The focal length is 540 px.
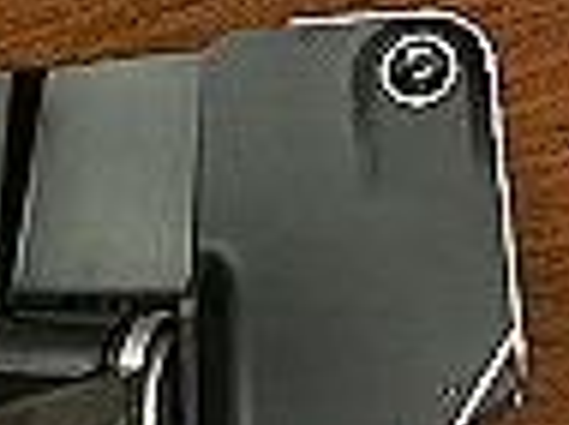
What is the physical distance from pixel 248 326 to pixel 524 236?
0.400 metres

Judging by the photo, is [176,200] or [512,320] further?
[176,200]

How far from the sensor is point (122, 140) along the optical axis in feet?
1.598

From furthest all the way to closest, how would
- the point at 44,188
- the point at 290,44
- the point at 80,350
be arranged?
the point at 44,188 → the point at 290,44 → the point at 80,350

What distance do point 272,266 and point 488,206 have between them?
0.515 ft

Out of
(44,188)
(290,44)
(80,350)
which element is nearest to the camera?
(80,350)

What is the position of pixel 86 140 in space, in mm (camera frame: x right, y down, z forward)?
(-186, -68, 494)

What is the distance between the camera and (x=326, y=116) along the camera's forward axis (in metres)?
0.424

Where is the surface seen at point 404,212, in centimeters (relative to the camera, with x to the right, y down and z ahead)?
(8.5, 0.0, 40.5)

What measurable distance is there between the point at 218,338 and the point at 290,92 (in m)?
0.198

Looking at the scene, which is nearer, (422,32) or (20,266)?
(422,32)

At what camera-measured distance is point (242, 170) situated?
42.8cm

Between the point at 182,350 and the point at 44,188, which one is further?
the point at 44,188

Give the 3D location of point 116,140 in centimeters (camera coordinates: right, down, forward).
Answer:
(-15.6, -6.7, 48.8)

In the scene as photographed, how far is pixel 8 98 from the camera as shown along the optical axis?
0.487 meters

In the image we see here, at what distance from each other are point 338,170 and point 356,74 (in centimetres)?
7.6

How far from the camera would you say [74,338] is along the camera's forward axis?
338mm

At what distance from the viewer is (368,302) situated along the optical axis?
1.298 feet

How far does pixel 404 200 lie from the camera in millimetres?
406

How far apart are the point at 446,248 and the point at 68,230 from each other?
320mm

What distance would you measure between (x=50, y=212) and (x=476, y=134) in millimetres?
365

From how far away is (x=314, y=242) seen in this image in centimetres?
40.9

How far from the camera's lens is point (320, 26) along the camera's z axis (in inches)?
17.18
